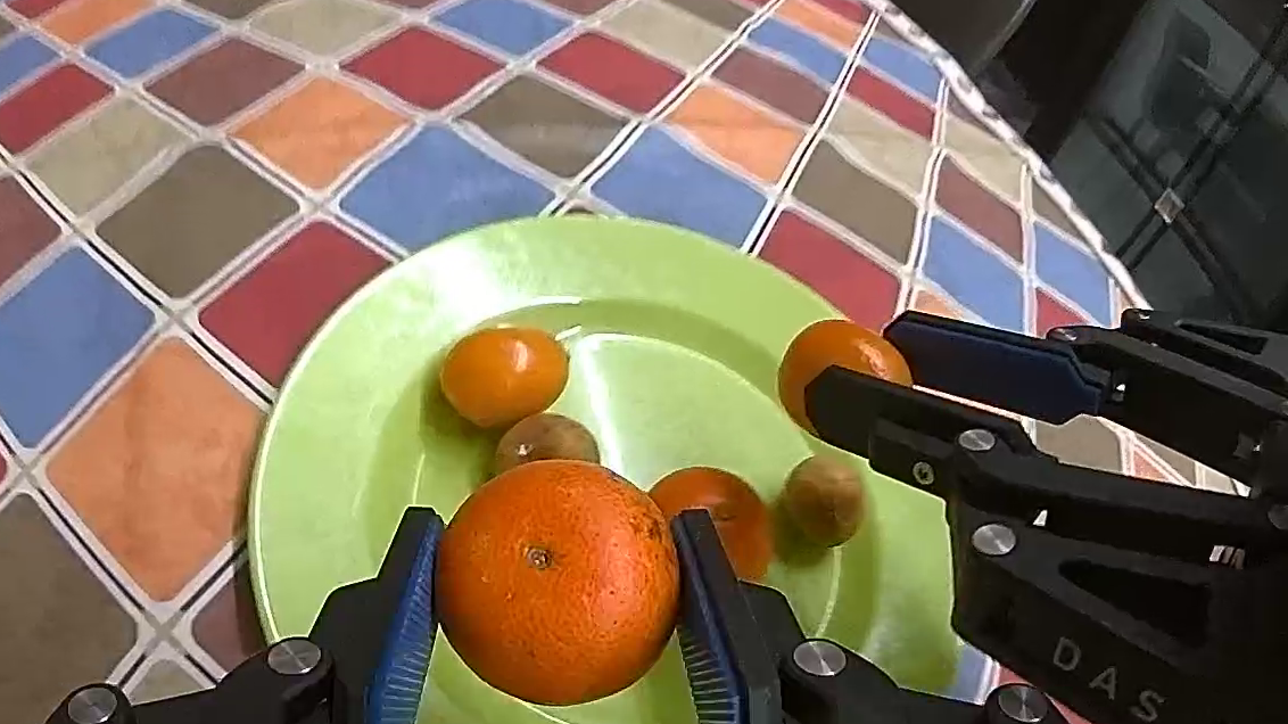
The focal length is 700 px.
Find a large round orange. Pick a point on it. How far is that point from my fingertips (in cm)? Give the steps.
Where the fingertips would meet: at (554, 531), depth ≈ 13.1 cm
Large round orange: at (560, 559), depth ≈ 9.7 cm
Forward = object depth - fingertip depth = 9.7 - 13.1 = -3.4 cm
Right of the fingertips ≈ 0.1 cm
Down from the fingertips ≈ -0.5 cm
Total distance = √(forward² + right² + down²) = √((-3.4)² + 0.1² + (-0.5)²) = 3.4 cm
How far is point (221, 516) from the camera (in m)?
0.184
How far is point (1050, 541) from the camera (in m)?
0.080
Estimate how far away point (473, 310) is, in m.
0.227
